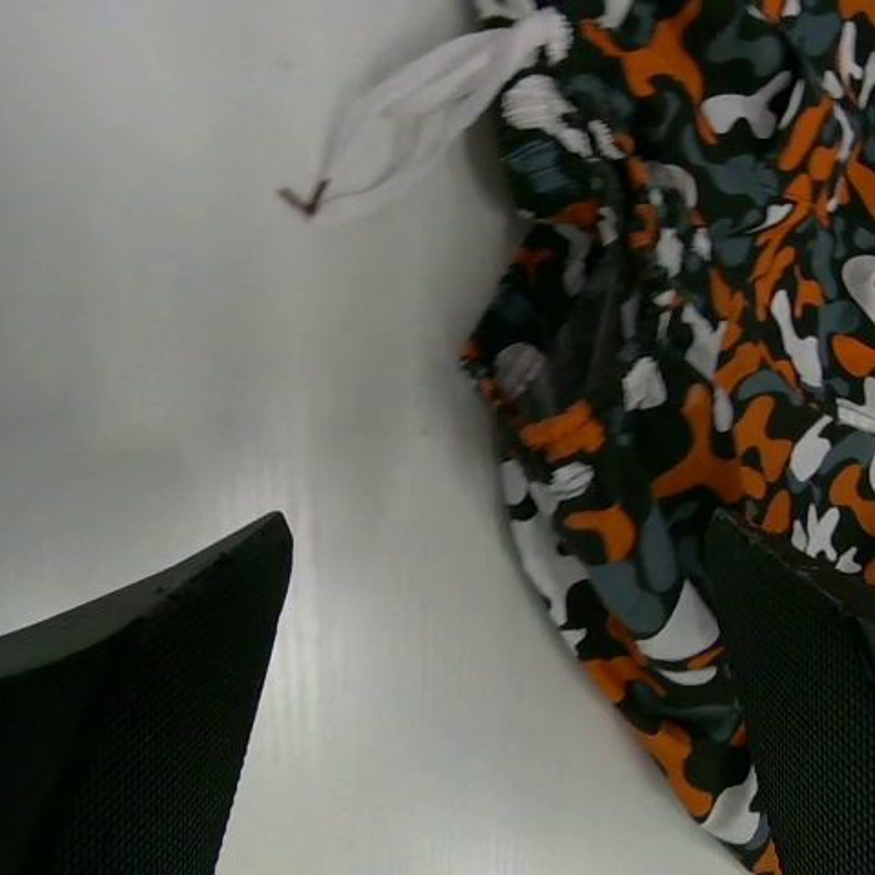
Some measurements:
Prompt: If I wanted my jaws lined up with the cloth near <835, 323>, how far would I slide sideways (cm)?
Response: right by 21.5 cm

Prompt: What is the fingertip distance to the drawstring near <443, 92> (cm)?
Response: 14.4 cm

Prompt: Tell me whether the jaws would still fall short of the cloth near <835, 323> once pushed 10 cm along their axis.
Response: yes

